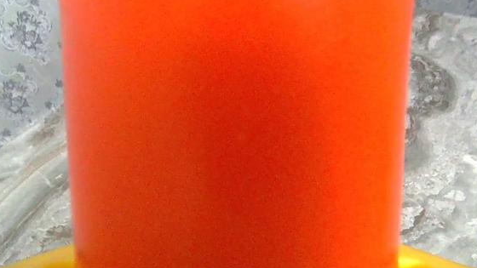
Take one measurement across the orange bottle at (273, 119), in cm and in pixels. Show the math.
Actual size ≈ 5.6 cm
Edges: (68, 119), (404, 119)
Size in pixels = 404 - 68 = 336 px
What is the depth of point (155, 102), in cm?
4.6
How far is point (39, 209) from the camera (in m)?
0.335
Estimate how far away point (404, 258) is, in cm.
6.9
